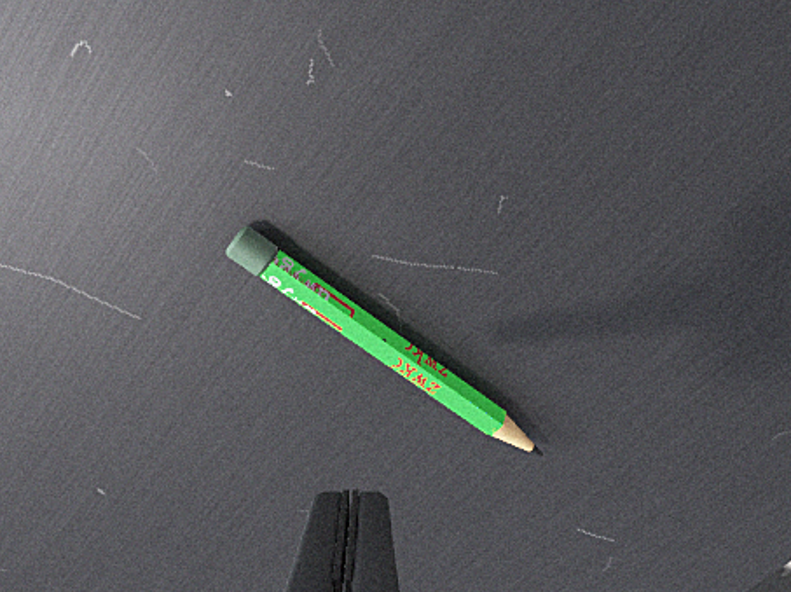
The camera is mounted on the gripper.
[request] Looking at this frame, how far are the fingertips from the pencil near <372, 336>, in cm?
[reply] 5.3 cm
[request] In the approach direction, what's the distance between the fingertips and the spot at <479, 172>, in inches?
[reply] 2.4 in
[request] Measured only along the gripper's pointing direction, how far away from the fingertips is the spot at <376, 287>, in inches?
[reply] 2.4 in
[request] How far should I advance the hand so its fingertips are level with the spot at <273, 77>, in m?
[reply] 0.061 m
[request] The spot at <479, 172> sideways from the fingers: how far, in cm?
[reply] 2.9 cm right
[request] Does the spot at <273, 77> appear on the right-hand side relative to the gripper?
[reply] no
